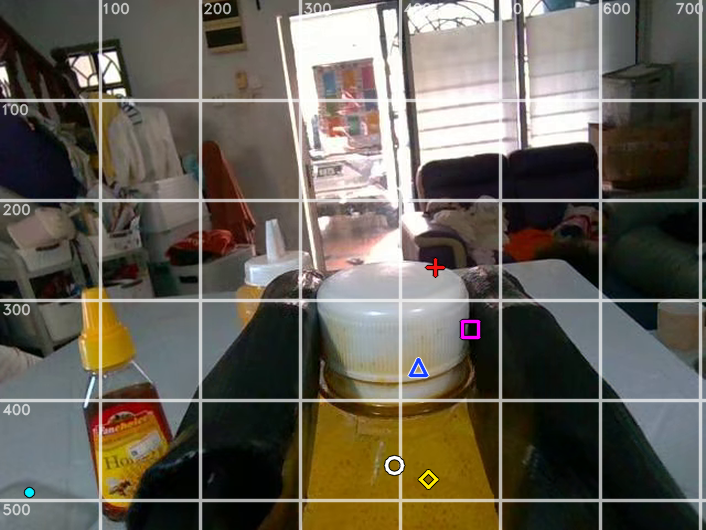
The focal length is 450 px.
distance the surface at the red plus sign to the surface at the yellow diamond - 40 mm
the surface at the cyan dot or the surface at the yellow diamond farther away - the surface at the cyan dot
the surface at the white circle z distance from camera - 82 mm
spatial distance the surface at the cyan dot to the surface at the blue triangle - 415 mm
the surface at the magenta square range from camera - 86 mm
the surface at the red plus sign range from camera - 93 mm
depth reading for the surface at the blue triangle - 77 mm
